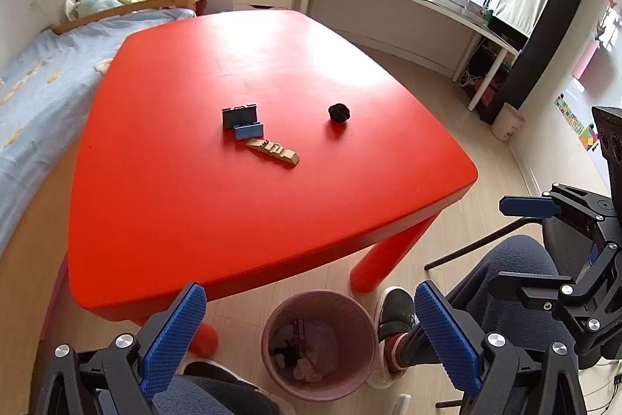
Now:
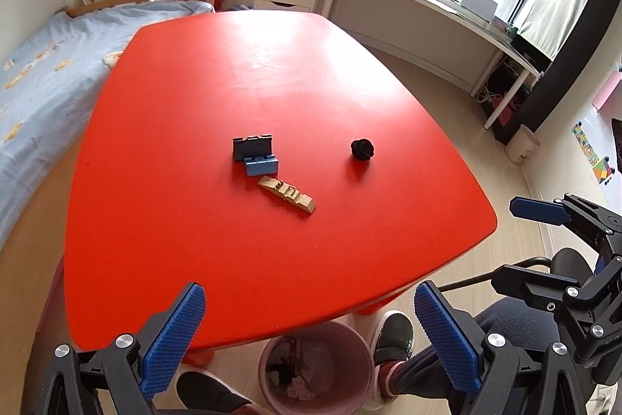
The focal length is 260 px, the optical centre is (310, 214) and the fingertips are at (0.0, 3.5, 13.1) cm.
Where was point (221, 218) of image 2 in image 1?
[214, 174]
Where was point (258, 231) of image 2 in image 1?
[248, 181]
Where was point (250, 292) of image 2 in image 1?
[243, 232]
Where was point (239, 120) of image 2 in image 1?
[227, 99]
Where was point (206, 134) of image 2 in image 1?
[197, 111]
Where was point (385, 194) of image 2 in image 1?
[364, 148]
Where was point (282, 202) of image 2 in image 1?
[268, 158]
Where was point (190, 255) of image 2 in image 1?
[187, 208]
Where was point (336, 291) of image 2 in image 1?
[323, 227]
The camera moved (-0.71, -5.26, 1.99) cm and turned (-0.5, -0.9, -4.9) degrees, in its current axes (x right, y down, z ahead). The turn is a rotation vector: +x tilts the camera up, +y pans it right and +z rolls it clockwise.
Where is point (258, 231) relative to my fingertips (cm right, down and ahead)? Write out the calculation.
In image 1: (248, 181)
Lens distortion: small
Corrected for the turn = (248, 181) rotated by (0.5, 0.9, 4.9) degrees = (255, 174)
Shift in y = 174 - 231 = -57 px
Pixels from centre = 174 - 214 = -40 px
Depth = (focal length * move down - pixels from centre * move ahead) / shift = (260 * (-5.26) - (-40) * 1.99) / (-57) = (-1367.6 - (-79.6)) / (-57) = -1288 / (-57) = 22.6 cm
Right of the camera = (x - centre x) * depth / focal length = (258 - 310) * 22.6 / 260 = -4.5 cm
Down from the camera = (y - centre y) * depth / focal length = (231 - 214) * 22.6 / 260 = 1.5 cm
Offset = (right, down, depth) - fingertips = (-4.5, 1.5, 22.6) - (0.0, 3.5, 13.1) = (-4.5, -2.0, 9.5) cm
If I closed now, would that point be between the fingertips? no
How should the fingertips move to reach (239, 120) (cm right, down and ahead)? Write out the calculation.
In image 1: (227, 99)
Lens distortion: too large to triangulate
Depth by eye ~ 29.1 cm
Right of the camera ~ -8.5 cm
Down from the camera ~ -11.3 cm
Offset = (right, down, depth) - fingertips = (-8.5, -11.3, 29.1) - (0.0, 3.5, 13.1) = (-8.5, -14.8, 16.0) cm
If I closed now, would that point be between the fingertips? no
